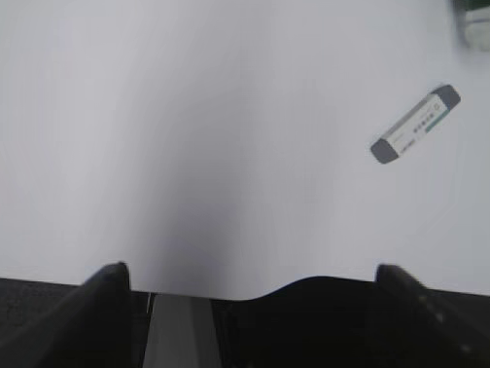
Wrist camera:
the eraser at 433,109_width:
0.7 inches.
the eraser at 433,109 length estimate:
2.6 inches.
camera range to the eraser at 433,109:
12.5 inches.
